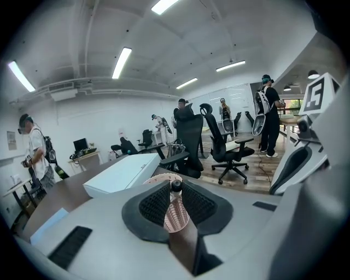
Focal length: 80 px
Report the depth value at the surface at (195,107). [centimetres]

Depth: 482.6 centimetres.

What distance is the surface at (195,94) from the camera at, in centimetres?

The surface at (195,94) sits about 461.5 centimetres away.

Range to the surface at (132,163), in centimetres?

Maybe 37.1 centimetres.

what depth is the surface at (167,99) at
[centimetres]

The depth is 513.2 centimetres.

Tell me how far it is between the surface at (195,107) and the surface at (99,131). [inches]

It's about 198.4 inches.

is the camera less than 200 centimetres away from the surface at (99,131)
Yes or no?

no

